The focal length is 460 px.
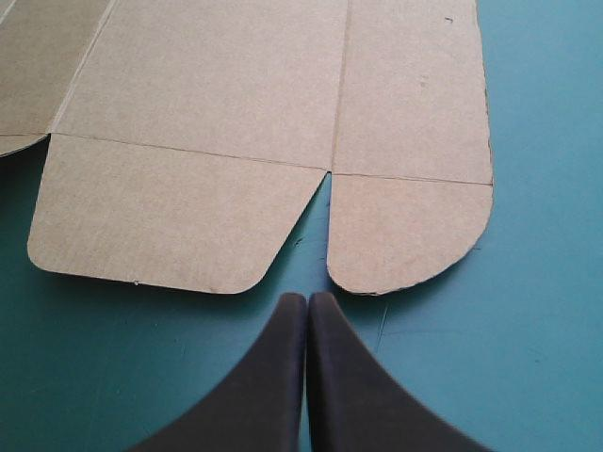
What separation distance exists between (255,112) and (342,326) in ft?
0.743

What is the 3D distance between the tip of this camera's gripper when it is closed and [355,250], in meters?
0.133

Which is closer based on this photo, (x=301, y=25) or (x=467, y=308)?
(x=467, y=308)

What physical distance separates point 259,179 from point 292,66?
101 mm

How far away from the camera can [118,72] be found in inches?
12.64

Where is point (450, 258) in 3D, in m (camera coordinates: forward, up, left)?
(0.249, -0.029, -0.080)

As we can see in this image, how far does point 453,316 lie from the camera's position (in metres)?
0.237

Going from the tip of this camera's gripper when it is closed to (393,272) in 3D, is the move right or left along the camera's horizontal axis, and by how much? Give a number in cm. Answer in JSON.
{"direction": "right", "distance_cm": 4.7}

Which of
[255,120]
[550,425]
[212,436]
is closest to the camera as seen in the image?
[212,436]

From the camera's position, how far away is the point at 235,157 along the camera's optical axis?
28.1cm

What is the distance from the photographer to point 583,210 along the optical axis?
0.267m

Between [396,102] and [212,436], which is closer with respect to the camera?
[212,436]

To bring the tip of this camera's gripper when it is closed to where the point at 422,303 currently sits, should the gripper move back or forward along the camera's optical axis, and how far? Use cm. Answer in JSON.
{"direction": "forward", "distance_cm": 11.9}

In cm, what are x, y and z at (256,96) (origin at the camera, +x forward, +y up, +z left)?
(31.3, 7.2, 3.0)

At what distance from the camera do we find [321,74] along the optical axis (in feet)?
1.047

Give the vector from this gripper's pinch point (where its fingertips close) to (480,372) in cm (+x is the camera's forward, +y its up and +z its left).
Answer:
(10.1, -4.8, -8.4)

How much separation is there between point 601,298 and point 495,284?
53 millimetres

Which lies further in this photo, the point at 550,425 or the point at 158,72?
the point at 158,72

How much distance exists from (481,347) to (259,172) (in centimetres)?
15.1

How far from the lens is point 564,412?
214mm

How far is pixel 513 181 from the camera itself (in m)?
0.279

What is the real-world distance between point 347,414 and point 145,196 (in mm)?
223

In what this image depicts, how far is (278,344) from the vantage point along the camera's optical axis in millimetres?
91

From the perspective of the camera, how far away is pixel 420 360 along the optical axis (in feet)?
0.745

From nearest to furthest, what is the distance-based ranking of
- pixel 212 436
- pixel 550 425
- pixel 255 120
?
1. pixel 212 436
2. pixel 550 425
3. pixel 255 120

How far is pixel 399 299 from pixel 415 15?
0.223 m

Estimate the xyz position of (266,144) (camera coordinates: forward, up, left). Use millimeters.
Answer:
(287, 37, 21)
